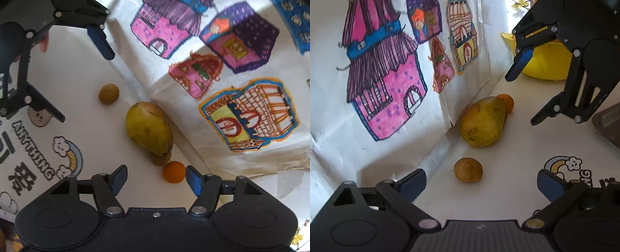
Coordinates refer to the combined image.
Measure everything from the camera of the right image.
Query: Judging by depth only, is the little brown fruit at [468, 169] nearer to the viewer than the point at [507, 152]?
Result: yes
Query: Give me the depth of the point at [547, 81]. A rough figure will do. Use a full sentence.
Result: Along the camera's viewing axis, the point at [547, 81] is 36 centimeters out.
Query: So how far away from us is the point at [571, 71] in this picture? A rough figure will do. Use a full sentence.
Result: From the viewpoint of this photo, the point at [571, 71] is 15 centimeters away.
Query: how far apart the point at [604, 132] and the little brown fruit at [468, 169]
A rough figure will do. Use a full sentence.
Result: The vector from the point at [604, 132] to the little brown fruit at [468, 169] has a length of 18 centimeters.
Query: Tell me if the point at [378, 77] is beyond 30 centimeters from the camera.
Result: no
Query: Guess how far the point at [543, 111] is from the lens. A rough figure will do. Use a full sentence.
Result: The range from the camera to the point at [543, 111] is 20 centimeters.
